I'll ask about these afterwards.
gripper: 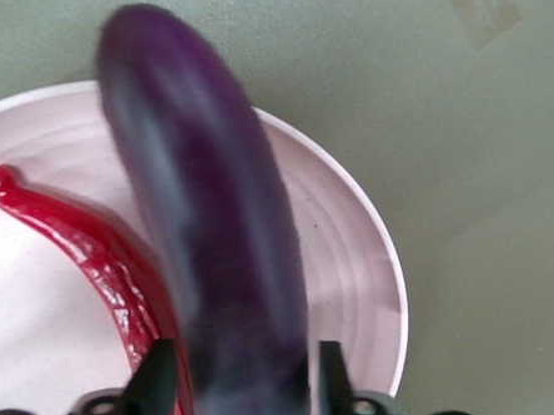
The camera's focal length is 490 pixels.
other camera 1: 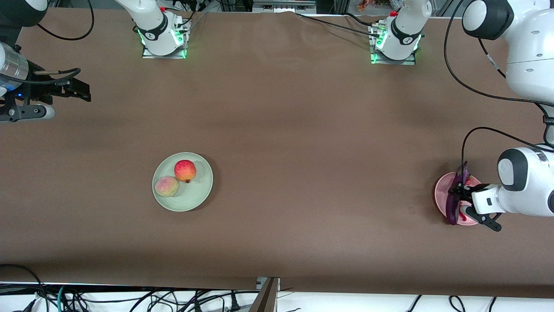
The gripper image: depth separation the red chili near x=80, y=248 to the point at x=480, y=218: 3.6 centimetres.
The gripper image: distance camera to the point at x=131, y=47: 14.0 centimetres.
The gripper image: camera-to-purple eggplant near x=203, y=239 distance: 14.1 centimetres.
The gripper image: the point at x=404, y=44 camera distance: 17.9 centimetres.
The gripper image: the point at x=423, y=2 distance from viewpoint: 17.5 centimetres.
